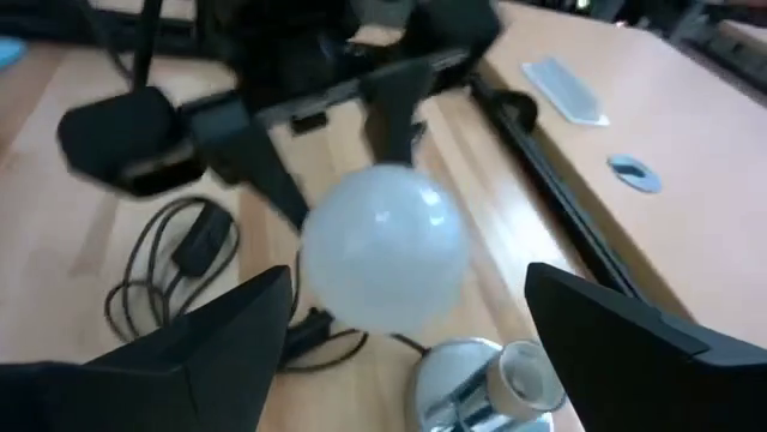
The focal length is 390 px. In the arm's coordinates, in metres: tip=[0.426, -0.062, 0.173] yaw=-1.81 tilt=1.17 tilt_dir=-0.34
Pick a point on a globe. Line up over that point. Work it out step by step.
Globe: at (384, 245)
Spot straight below the gripper: below the picture
Error right in the picture ≈ -0.008 m
Error up in the picture ≈ 0.018 m
Picture right, in the arm's axes = (cos(yaw), sin(yaw)) = (cos(-1.81), sin(-1.81)) = (-0.237, -0.972)
Picture up, in the arm's axes = (-sin(yaw), cos(yaw)) = (0.972, -0.237)
Move = error right * picture right + error up * picture up = -0.008 * (-0.237, -0.972) + 0.018 * (0.972, -0.237) = (0.019, 0.004) m
Target = tip + move = (0.426, -0.062) + (0.019, 0.004) = (0.445, -0.058) m
Distance to move = sqrt(0.019^2 + 0.004^2) = 0.019 m
Lined up before moving (within 0.02 m)? 0.019 < 0.02, so yes
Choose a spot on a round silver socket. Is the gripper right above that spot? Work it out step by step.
Round silver socket: at (479, 378)
Spot straight below the gripper: below the picture
Error right in the picture ≈ 0.078 m
Error up in the picture ≈ 0.034 m
Picture right, in the arm's axes = (cos(yaw), sin(yaw)) = (cos(-1.81), sin(-1.81)) = (-0.237, -0.972)
Picture up, in the arm's axes = (-sin(yaw), cos(yaw)) = (0.972, -0.237)
Move = error right * picture right + error up * picture up = 0.078 * (-0.237, -0.972) + 0.034 * (0.972, -0.237) = (0.015, -0.084) m
Target = tip + move = (0.426, -0.062) + (0.015, -0.084) = (0.441, -0.146) m
Distance to move = sqrt(0.015^2 + (-0.084)^2) = 0.085 m
Lined up (within 0.02 m)? 0.085 >= 0.02, so no
